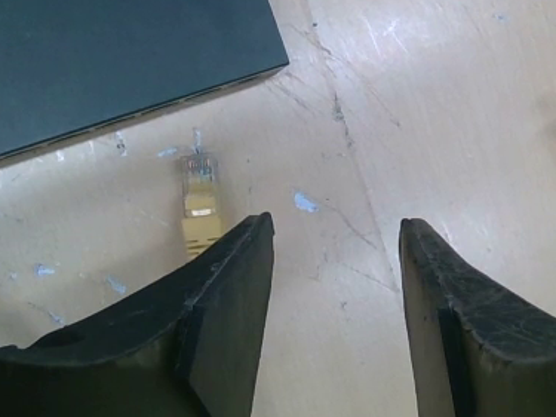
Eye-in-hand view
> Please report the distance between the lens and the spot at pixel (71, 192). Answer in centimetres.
roughly 20.0 centimetres
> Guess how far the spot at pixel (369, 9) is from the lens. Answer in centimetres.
roughly 21.3 centimetres
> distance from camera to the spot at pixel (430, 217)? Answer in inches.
roughly 8.8 inches
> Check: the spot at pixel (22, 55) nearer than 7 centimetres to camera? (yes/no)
no
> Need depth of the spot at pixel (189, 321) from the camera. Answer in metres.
roughly 0.086 metres
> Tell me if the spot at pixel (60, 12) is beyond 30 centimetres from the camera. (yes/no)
no
